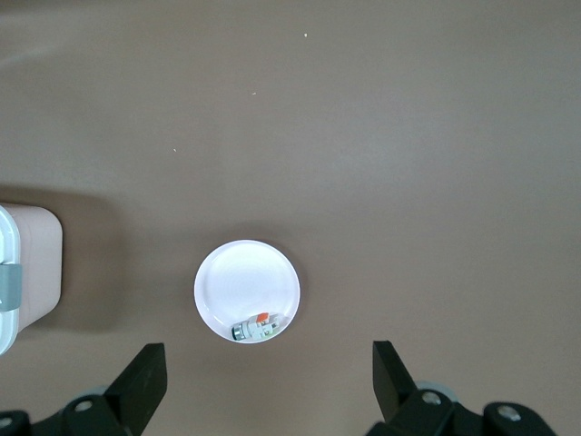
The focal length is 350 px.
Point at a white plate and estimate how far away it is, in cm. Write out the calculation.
Pixel: (247, 279)
Endpoints: (194, 299), (297, 278)
Apparent size = √((297 - 194)² + (299 - 278)²) = 105 px
True size ≈ 18.1 cm
Depth = focal length · true size / apparent size = 350 · 18.1 / 105 = 60.3 cm
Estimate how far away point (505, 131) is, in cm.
58.8
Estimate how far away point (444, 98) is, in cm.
58.5
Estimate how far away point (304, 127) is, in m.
0.596
